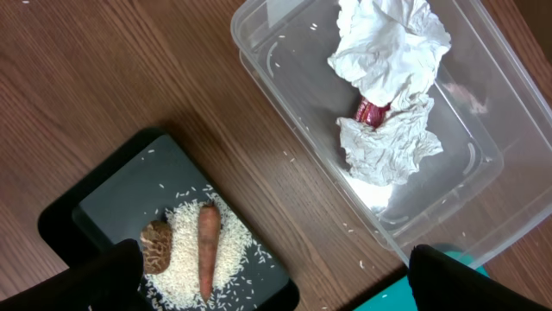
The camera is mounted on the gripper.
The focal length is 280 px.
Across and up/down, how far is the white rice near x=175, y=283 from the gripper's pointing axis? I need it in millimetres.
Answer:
Left by 128 millimetres / down by 229 millimetres
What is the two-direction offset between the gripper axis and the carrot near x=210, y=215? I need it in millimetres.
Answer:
Left by 77 millimetres / down by 133 millimetres
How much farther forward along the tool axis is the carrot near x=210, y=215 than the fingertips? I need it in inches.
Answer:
7.5 inches
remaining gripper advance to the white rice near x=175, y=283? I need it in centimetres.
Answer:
17.6 centimetres
